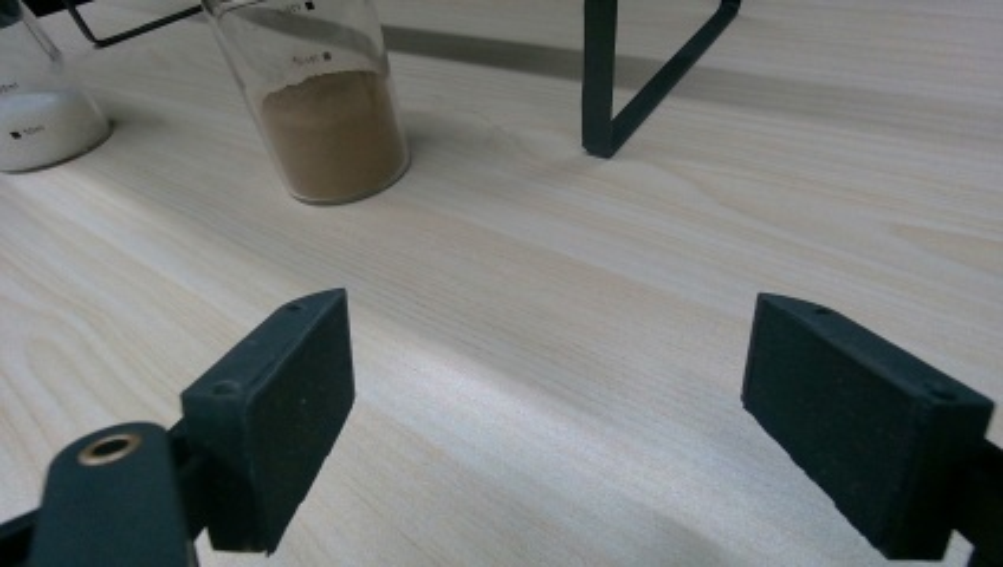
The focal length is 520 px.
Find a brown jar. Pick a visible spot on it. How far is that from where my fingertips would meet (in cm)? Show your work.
Where the fingertips would meet: pixel (541, 313), depth ≈ 11.2 cm
Brown jar: pixel (325, 107), depth ≈ 19.0 cm
Ahead = object depth − fingertip depth = 19.0 − 11.2 = 7.8 cm
Right of the fingertips ≈ -7.4 cm
Down from the fingertips ≈ -7.2 cm
Distance = √(ahead² + right² + down²) = √(7.8² + (-7.4)² + (-7.2)²) = 12.9 cm
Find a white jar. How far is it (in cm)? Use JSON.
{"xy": [41, 107], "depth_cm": 25.1}
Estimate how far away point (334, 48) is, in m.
0.182
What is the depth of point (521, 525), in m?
0.112
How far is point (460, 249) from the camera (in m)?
0.182
